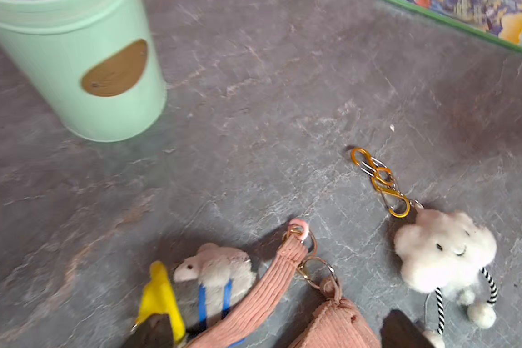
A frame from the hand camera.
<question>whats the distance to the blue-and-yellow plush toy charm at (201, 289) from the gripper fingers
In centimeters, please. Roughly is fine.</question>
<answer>About 14 cm.</answer>
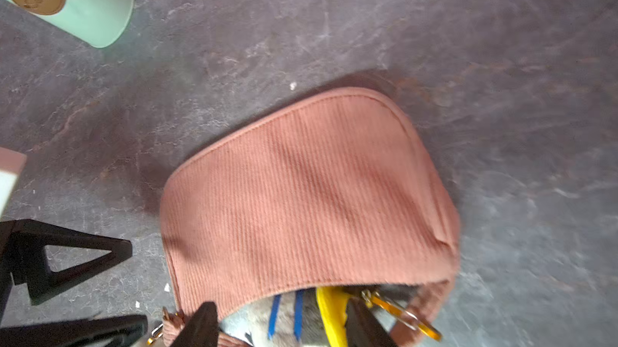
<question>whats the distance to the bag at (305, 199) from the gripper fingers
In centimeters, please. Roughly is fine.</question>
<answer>About 11 cm.</answer>
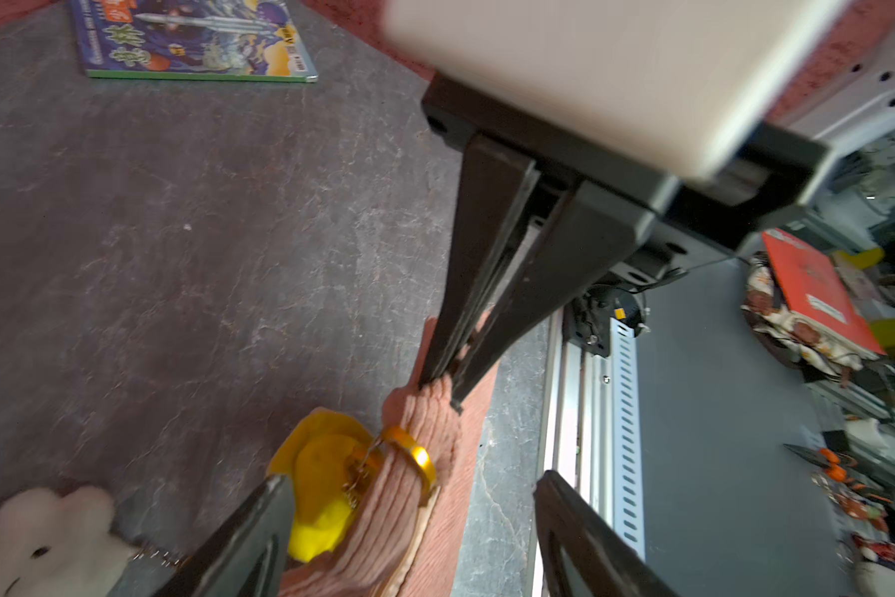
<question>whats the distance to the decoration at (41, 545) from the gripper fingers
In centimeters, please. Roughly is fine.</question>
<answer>About 28 cm.</answer>
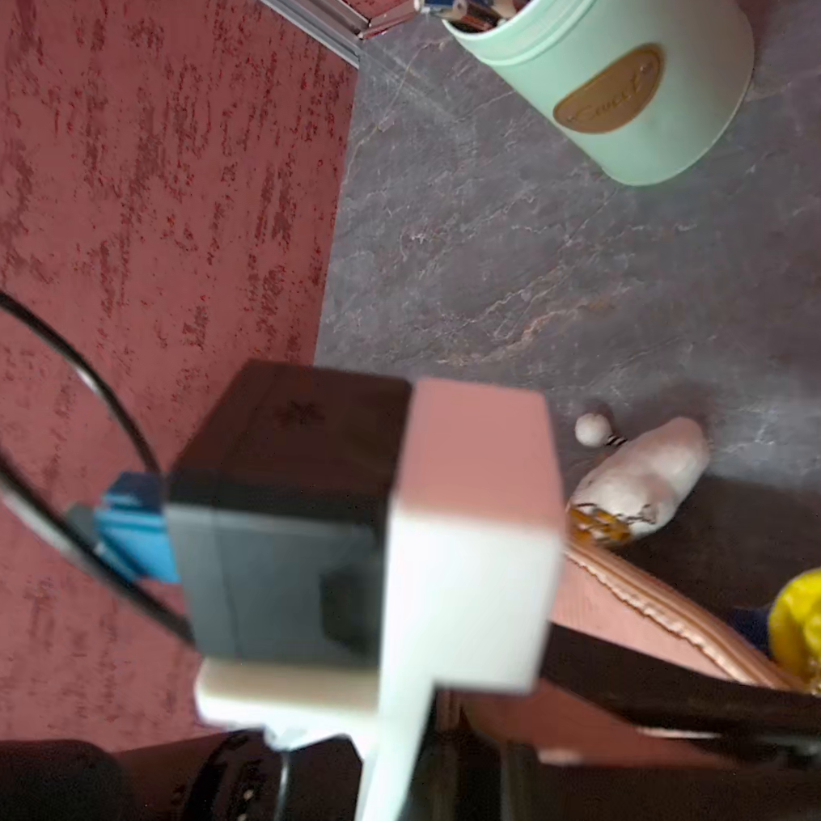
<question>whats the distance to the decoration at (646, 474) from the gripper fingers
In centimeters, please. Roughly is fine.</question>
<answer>About 25 cm.</answer>
